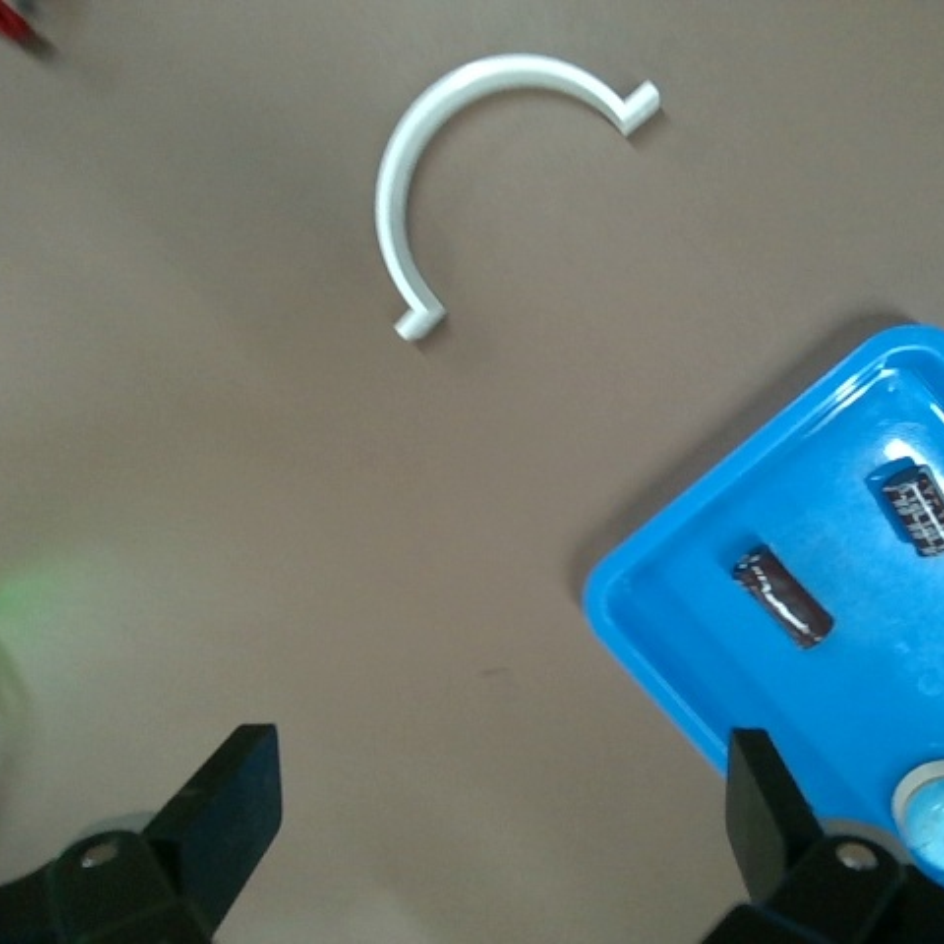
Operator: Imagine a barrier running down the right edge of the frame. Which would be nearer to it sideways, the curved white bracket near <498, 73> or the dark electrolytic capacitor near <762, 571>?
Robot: The dark electrolytic capacitor
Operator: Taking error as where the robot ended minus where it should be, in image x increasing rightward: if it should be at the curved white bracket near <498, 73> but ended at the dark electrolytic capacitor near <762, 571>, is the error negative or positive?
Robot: Positive
